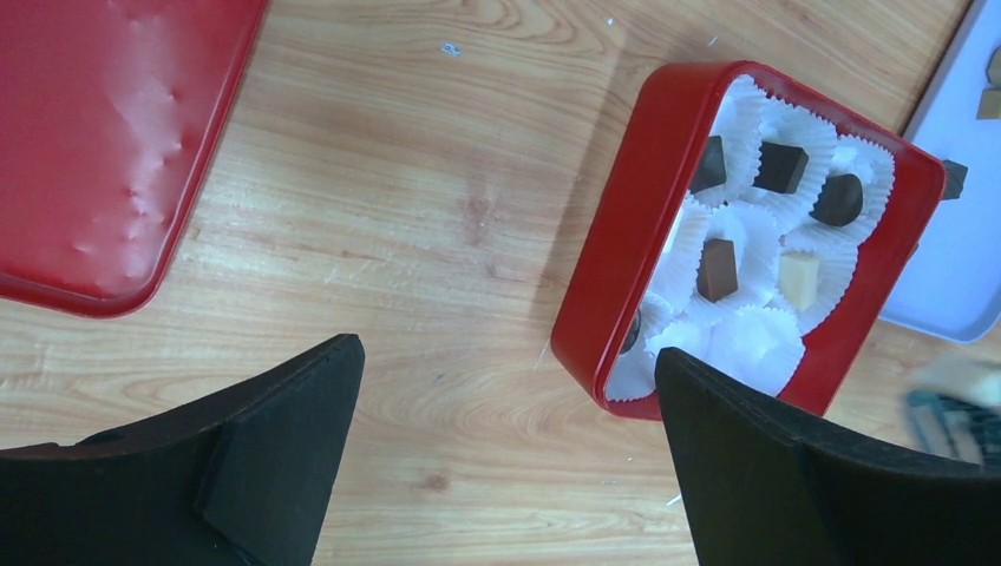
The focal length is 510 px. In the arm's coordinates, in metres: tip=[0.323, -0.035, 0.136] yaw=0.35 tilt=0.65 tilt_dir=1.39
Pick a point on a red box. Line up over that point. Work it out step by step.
Red box: pixel (682, 91)
Going straight down, the gripper lands at: (423, 250)
Error right in the picture ≈ 0.118 m
Error up in the picture ≈ 0.078 m
Picture right, in the arm's axes = (cos(yaw), sin(yaw)) = (cos(0.35), sin(0.35)) = (0.939, 0.343)
Picture up, in the arm's axes = (-sin(yaw), cos(yaw)) = (-0.343, 0.939)
Move = error right × picture right + error up × picture up = 0.118 × (0.939, 0.343) + 0.078 × (-0.343, 0.939) = (0.084, 0.114) m
New position = tip + move = (0.323, -0.035) + (0.084, 0.114) = (0.407, 0.079) m
Length of the move = √(0.084² + 0.114²) = 0.142 m
Lined up to begin with (within 0.02 m)? 0.142 ≥ 0.02, so no
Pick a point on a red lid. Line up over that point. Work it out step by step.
Red lid: pixel (119, 70)
Going straight down, the gripper lands at: (423, 250)
Error right in the picture ≈ -0.116 m
Error up in the picture ≈ 0.082 m
Picture right, in the arm's axes = (cos(yaw), sin(yaw)) = (cos(0.35), sin(0.35)) = (0.939, 0.343)
Picture up, in the arm's axes = (-sin(yaw), cos(yaw)) = (-0.343, 0.939)
Move = error right × picture right + error up × picture up = -0.116 × (0.939, 0.343) + 0.082 × (-0.343, 0.939) = (-0.137, 0.037) m
New position = tip + move = (0.323, -0.035) + (-0.137, 0.037) = (0.186, 0.002) m
Length of the move = √((-0.137)² + 0.037²) = 0.142 m
Lined up to begin with (within 0.02 m)? 0.142 ≥ 0.02, so no
